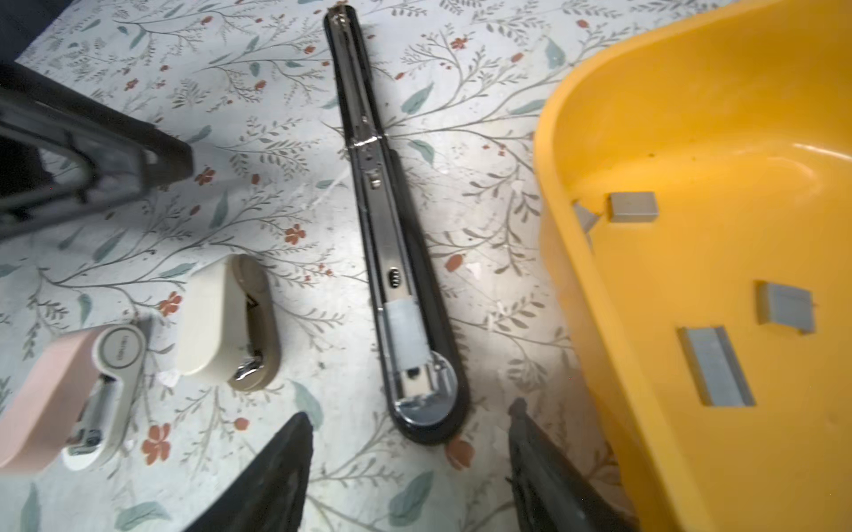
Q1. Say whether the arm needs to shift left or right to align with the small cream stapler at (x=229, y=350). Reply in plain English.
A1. Left, I think.

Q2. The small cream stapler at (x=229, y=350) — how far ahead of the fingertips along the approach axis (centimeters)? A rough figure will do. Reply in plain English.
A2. It's 4 centimeters.

